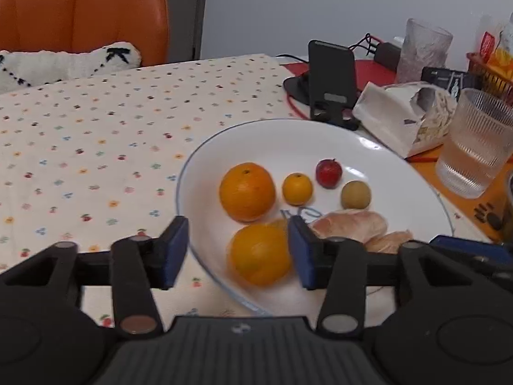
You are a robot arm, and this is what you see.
Horizontal move in the image needed to bring the small orange fruit at (x=247, y=191) to the dark red fruit at (x=329, y=172): right.
To get to the spot where the small orange fruit at (x=247, y=191) is, the white plate at (x=285, y=147) should go, by the camera's axes, 3.5 cm left, 2.9 cm down and 6.8 cm back.
